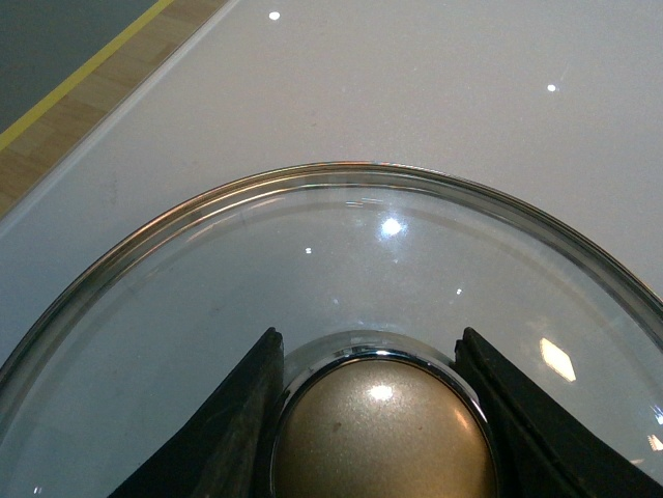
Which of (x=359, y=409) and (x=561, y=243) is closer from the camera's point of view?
(x=359, y=409)

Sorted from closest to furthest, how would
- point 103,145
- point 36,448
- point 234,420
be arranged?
point 234,420
point 36,448
point 103,145

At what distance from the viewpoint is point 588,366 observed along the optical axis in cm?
15.2

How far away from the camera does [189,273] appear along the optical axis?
0.174 m

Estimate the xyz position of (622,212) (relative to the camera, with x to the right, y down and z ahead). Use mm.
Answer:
(137, -20, 193)

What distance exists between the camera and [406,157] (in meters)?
0.210

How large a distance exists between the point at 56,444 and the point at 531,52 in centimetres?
31.2

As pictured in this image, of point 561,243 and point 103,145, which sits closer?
point 561,243

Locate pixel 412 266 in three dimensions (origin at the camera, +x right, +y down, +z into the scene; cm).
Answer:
(3.5, 0.4, 17.5)

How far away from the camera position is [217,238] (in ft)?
0.590

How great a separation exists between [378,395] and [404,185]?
4.90 inches

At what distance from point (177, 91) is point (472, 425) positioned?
234 mm

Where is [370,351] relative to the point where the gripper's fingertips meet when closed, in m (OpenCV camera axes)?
(-0.001, -0.002, -0.017)

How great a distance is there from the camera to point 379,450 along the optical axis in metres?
0.075

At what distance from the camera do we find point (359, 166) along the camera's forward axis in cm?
18.6

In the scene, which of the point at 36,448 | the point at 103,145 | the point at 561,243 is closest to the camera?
the point at 36,448

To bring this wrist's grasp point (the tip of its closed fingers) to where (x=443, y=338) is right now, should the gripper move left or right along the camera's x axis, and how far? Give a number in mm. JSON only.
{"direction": "right", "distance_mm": 36}

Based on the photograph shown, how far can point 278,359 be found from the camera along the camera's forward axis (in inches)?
3.18

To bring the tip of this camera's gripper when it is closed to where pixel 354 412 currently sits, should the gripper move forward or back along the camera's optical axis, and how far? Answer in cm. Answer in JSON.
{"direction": "back", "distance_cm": 2.3}

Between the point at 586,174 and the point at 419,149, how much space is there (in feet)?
0.277

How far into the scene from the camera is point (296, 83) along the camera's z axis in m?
0.240

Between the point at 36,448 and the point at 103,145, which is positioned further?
the point at 103,145

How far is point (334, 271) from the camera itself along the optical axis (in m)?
0.176

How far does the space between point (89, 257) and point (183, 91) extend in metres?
0.112

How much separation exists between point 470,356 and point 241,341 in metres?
0.100

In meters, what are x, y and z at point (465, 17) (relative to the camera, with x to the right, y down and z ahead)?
(0.089, -0.157, 0.271)

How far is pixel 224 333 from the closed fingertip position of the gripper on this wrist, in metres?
0.080
